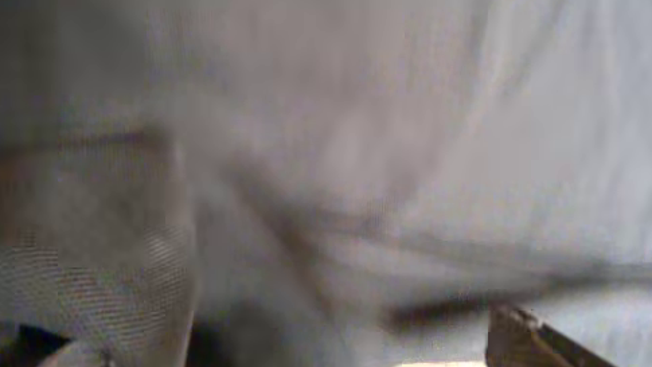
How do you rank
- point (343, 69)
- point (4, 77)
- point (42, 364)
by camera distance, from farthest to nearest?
1. point (343, 69)
2. point (4, 77)
3. point (42, 364)

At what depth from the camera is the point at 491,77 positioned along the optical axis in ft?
0.59

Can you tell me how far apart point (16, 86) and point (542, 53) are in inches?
7.61

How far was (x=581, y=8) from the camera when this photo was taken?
19.2 cm

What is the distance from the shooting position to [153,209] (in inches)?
4.80

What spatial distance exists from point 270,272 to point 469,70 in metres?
0.11

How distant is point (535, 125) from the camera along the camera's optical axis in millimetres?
198

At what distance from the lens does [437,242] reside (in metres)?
0.19

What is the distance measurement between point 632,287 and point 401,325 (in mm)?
172

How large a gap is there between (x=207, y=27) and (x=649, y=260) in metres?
0.29

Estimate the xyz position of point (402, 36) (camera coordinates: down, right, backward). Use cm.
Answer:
(-5.3, 2.8, -15.6)

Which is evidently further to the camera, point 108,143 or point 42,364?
point 108,143

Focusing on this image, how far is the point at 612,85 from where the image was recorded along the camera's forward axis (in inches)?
8.46

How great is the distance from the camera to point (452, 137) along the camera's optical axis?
17.8 cm

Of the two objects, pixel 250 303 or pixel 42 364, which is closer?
pixel 42 364

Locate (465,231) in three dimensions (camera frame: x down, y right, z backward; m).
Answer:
(0.021, 0.062, -0.196)

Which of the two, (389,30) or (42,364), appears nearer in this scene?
(42,364)

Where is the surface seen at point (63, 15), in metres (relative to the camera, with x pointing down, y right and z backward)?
(-0.043, -0.067, -0.108)

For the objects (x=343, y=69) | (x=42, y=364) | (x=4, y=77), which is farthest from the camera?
(x=343, y=69)

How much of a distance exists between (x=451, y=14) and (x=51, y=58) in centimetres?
13.3

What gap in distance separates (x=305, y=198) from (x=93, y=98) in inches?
2.91

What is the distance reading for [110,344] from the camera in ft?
0.27

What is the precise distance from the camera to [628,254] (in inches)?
10.29
